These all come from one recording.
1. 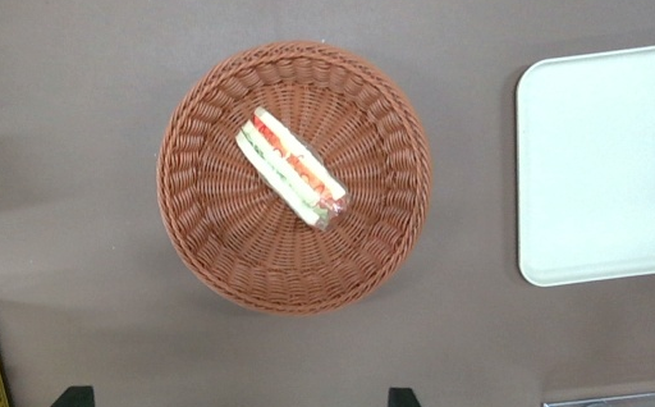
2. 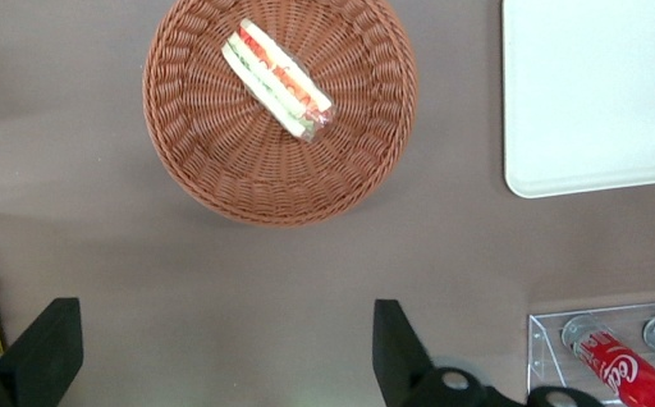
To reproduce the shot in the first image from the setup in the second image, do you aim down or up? Up
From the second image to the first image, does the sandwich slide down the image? Yes
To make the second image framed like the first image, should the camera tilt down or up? Up
